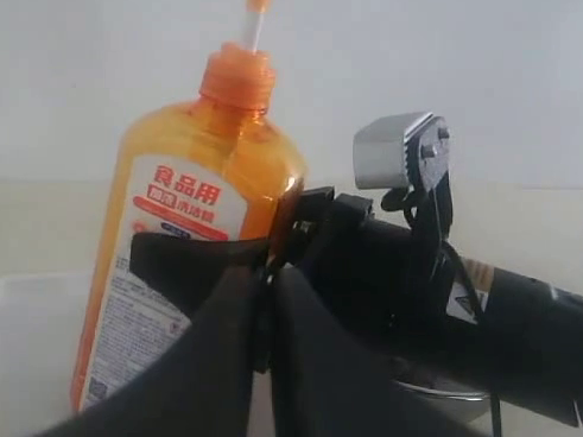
Of pixel x=319, y=207 and pixel x=430, y=19, the shallower in depth is pixel x=319, y=207.
Comparing how far pixel x=456, y=145 and pixel x=68, y=190 are from the camera, the farther is pixel x=456, y=145.
The camera's distance to pixel x=87, y=236 comes out to 22.3 inches.
In this image, the depth of pixel x=147, y=259 is roughly 9.9 inches.
Relative to the camera, pixel x=233, y=19 sits at a depth of 24.2 inches.
